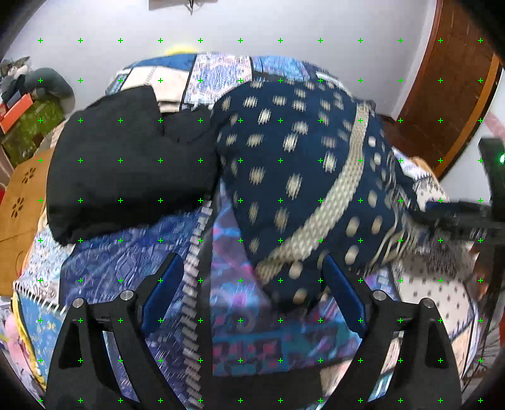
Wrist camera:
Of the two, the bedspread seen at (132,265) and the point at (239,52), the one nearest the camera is the bedspread seen at (132,265).
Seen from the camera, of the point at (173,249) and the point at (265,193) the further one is the point at (173,249).
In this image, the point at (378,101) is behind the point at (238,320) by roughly 130.1 cm.
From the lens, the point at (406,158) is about 33.3 cm away.
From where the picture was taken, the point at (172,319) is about 12.6 cm away.
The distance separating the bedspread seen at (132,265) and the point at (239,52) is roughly 130.5 cm.
